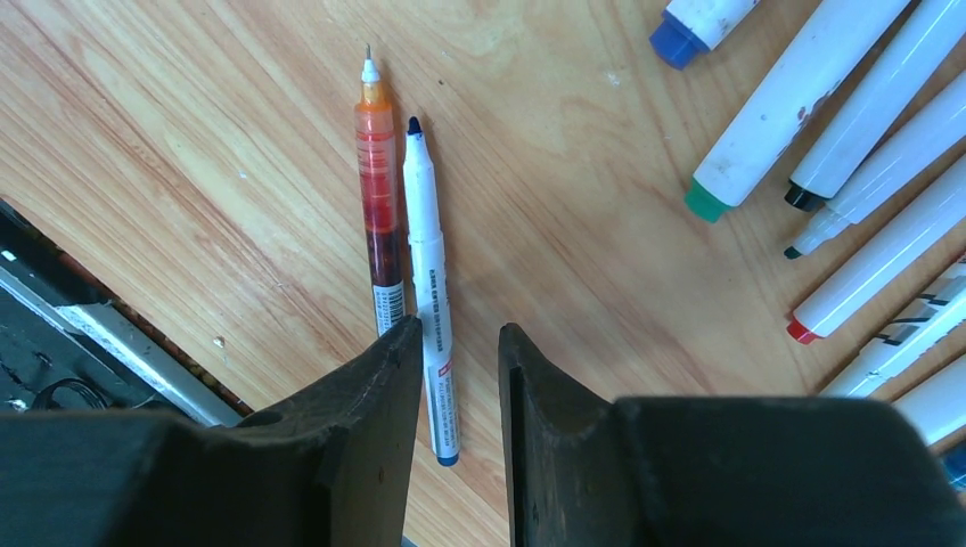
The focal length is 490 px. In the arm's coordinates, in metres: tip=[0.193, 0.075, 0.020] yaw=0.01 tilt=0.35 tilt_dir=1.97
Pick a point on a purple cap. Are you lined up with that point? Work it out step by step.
Purple cap: at (676, 42)
Spot straight below the gripper: (464, 310)
Offset right in the image ≈ 0.048 m
Offset up in the image ≈ 0.081 m
Image right, in the arm's axes = (cos(yaw), sin(yaw)) = (cos(0.01), sin(0.01)) = (1.000, 0.010)
Image up, in the arm's axes = (-sin(yaw), cos(yaw)) = (-0.010, 1.000)
Move = offset right × image right + offset up × image up = 0.048 × (1.000, 0.010) + 0.081 × (-0.010, 1.000) = (0.047, 0.081) m
Target = tip + move = (0.193, 0.075) + (0.047, 0.081) = (0.240, 0.156) m
Distance to move = √(0.047² + 0.081²) = 0.094 m
Lined up (within 0.02 m)? 0.094 ≥ 0.02, so no
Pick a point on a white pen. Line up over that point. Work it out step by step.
White pen: at (427, 251)
Spot straight below the gripper: (464, 310)
Offset right in the image ≈ -0.009 m
Offset up in the image ≈ 0.026 m
Image right, in the arm's axes = (cos(yaw), sin(yaw)) = (cos(0.01), sin(0.01)) = (1.000, 0.010)
Image up, in the arm's axes = (-sin(yaw), cos(yaw)) = (-0.010, 1.000)
Move = offset right × image right + offset up × image up = -0.009 × (1.000, 0.010) + 0.026 × (-0.010, 1.000) = (-0.009, 0.026) m
Target = tip + move = (0.193, 0.075) + (-0.009, 0.026) = (0.184, 0.101) m
Distance to move = √((-0.009)² + 0.026²) = 0.028 m
Already lined up (within 0.02 m)? 0.028 ≥ 0.02, so no
